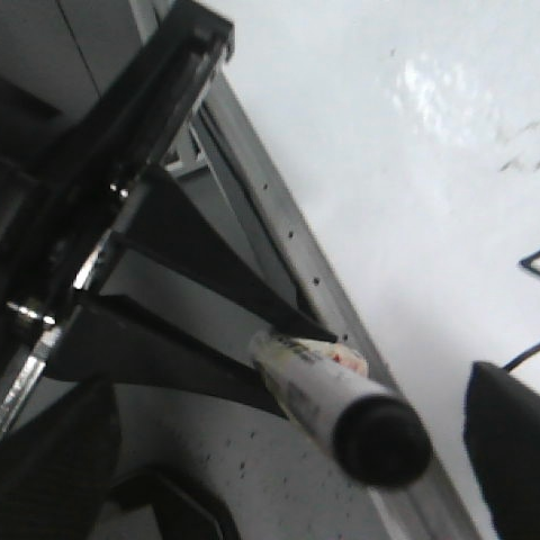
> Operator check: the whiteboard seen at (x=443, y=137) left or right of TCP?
Should be right.
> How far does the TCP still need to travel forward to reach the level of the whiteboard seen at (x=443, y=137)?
The whiteboard seen at (x=443, y=137) is 144 millimetres ahead.
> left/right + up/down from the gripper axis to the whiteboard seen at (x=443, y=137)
Move 66 millimetres right and 36 millimetres up.
